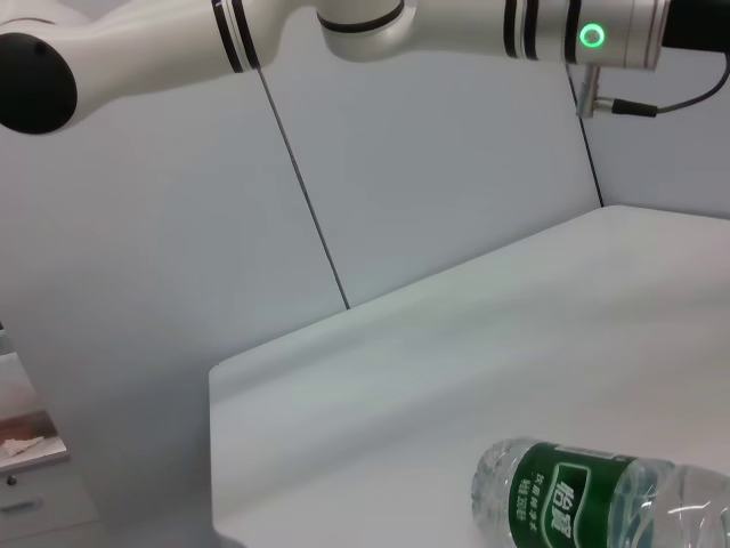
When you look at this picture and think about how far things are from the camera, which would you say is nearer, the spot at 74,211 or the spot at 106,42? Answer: The spot at 106,42
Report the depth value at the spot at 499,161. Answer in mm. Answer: ~958 mm
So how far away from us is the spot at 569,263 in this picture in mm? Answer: ~819 mm
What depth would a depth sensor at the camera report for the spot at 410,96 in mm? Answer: ~909 mm
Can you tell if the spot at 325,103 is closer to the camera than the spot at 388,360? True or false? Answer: False
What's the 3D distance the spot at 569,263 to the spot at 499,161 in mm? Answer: ~208 mm
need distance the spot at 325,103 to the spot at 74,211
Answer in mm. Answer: ~333 mm
